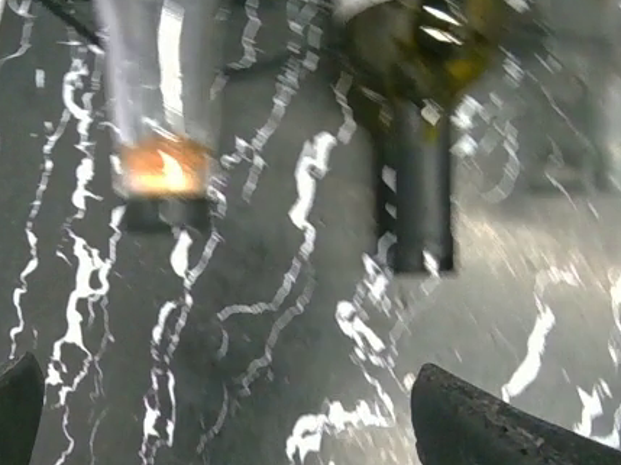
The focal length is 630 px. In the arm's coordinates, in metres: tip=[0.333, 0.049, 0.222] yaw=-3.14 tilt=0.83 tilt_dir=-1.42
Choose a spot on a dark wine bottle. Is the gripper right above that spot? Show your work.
Dark wine bottle: at (420, 9)
Going straight down, the gripper lands at: (285, 307)
Offset right in the image ≈ 0.061 m
Offset up in the image ≈ 0.130 m
Image right, in the arm's axes = (cos(yaw), sin(yaw)) = (cos(-3.14), sin(-3.14)) = (-1.000, -0.002)
Image up, in the arm's axes = (-sin(yaw), cos(yaw)) = (0.002, -1.000)
Move = offset right × image right + offset up × image up = 0.061 × (-1.000, -0.002) + 0.130 × (0.002, -1.000) = (-0.061, -0.130) m
New position = tip + move = (0.333, 0.049) + (-0.061, -0.130) = (0.272, -0.081) m
Distance to move = √((-0.061)² + (-0.130)²) = 0.144 m
Lined up (within 0.02 m)? 0.144 ≥ 0.02, so no
